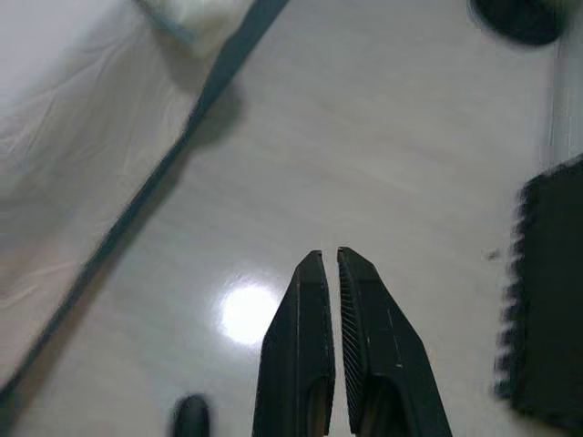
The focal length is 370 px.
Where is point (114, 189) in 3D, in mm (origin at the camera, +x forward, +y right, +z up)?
(598, -286, 37)

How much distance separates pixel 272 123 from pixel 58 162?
51.2 cm

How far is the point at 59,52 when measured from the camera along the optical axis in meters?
0.451

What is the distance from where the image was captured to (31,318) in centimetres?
53.0

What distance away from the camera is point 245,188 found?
2.785 ft

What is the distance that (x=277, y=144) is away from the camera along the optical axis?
2.907ft

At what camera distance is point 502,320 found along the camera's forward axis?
85.7cm

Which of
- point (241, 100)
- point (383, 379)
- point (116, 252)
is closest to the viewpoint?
point (383, 379)

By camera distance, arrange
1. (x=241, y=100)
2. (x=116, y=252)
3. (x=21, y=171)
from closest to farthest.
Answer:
(x=21, y=171) < (x=116, y=252) < (x=241, y=100)

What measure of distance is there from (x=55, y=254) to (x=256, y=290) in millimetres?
381

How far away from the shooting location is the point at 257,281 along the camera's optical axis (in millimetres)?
792

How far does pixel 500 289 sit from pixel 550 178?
0.294 metres

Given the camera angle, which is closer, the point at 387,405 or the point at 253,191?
the point at 387,405

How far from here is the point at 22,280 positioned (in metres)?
0.503

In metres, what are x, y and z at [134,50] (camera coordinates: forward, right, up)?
(0.512, -0.217, 0.224)

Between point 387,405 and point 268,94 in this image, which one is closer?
point 387,405

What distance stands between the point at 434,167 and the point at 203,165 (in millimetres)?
574

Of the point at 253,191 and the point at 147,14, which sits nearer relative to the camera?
the point at 147,14

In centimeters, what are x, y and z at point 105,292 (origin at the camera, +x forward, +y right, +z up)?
(70.5, -35.5, -15.4)

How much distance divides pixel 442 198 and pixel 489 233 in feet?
0.478

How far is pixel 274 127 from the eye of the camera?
89.5 cm

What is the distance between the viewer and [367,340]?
0.072 m

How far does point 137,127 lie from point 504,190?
88.6cm
